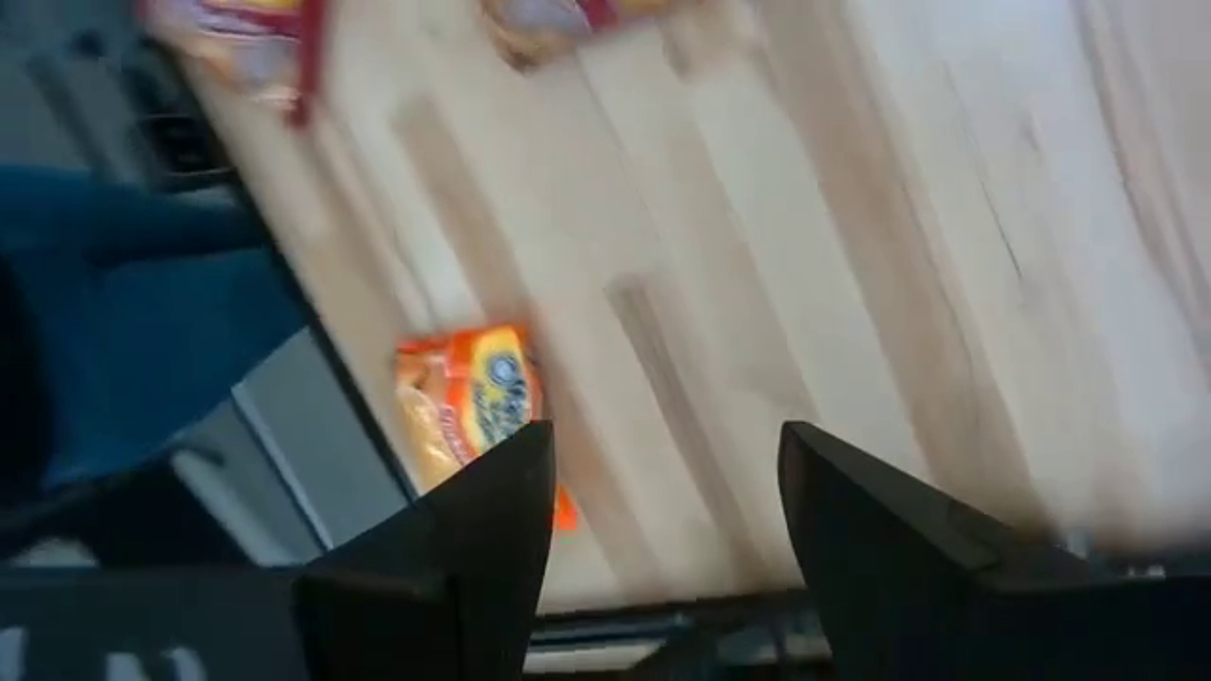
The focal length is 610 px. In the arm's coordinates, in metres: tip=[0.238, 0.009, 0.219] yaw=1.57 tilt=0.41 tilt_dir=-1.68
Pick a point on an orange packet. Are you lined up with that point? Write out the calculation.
Orange packet: at (468, 386)
Spot straight below the gripper: (812, 250)
Gap right in the picture ≈ -0.196 m
Gap up in the picture ≈ -0.094 m
Picture right, in the arm's axes = (cos(yaw), sin(yaw)) = (cos(1.57), sin(1.57)) = (0.001, 1.000)
Picture up, in the arm's axes = (-sin(yaw), cos(yaw)) = (-1.000, 0.001)
Move = gap right × picture right + gap up × picture up = -0.196 × (0.001, 1.000) + (-0.094) × (-1.000, 0.001) = (0.094, -0.196) m
Goal = tip + move = (0.238, 0.009) + (0.094, -0.196) = (0.332, -0.187) m
Length of the move = √(0.094² + (-0.196)²) = 0.217 m
Lined up (within 0.02 m)? 0.217 ≥ 0.02, so no
